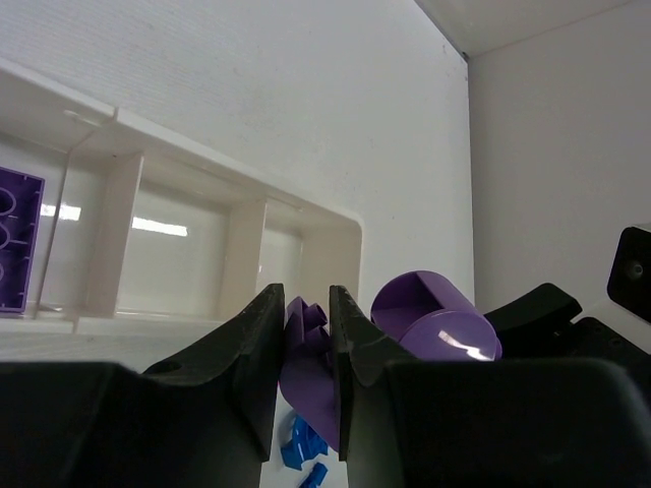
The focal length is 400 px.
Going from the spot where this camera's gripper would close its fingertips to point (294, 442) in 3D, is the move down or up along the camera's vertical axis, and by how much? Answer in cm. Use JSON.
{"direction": "down", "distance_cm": 14.1}

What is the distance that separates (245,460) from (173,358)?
0.086ft

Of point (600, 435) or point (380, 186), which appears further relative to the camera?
point (380, 186)

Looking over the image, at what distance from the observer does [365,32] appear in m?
0.456

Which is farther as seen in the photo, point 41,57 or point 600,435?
point 41,57

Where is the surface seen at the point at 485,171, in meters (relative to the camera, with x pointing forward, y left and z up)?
(0.739, -0.294, 0.146)

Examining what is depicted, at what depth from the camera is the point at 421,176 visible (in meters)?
0.552

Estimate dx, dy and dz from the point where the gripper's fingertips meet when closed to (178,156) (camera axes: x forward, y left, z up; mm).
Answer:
(58, 72, 65)

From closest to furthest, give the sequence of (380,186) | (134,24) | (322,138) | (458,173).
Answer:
1. (134,24)
2. (322,138)
3. (380,186)
4. (458,173)

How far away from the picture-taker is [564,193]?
0.653 meters

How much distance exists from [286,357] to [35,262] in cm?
14.9

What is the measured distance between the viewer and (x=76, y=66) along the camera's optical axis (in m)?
0.218

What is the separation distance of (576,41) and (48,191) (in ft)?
2.571

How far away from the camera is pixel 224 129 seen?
0.295 m

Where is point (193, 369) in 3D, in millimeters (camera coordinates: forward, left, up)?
(72, 24, -22)

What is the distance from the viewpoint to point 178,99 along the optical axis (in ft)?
0.875

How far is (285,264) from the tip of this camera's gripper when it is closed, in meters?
0.186

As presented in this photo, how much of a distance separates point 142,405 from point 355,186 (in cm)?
39.4

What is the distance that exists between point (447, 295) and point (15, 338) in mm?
203

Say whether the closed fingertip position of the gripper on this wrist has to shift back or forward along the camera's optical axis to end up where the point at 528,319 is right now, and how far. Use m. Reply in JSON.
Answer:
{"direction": "forward", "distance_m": 0.037}

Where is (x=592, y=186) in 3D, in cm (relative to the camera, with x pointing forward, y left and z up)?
(62.7, -42.2, 10.1)

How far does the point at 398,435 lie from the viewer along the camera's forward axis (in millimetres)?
44

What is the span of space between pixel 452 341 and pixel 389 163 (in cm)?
37.5

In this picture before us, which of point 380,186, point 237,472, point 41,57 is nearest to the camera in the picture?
point 237,472

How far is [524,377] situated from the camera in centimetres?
3.3

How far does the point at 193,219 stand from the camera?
0.266 metres

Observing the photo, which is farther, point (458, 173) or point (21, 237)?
point (458, 173)
